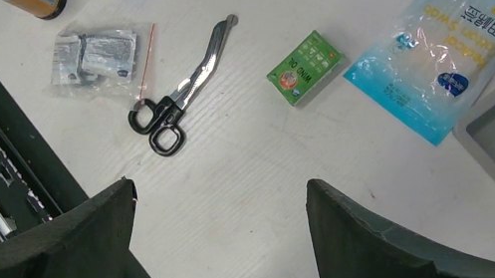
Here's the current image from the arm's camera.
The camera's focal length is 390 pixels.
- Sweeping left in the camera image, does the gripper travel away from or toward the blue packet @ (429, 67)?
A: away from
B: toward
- A
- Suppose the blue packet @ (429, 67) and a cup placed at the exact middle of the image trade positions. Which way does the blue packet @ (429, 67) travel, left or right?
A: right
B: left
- B
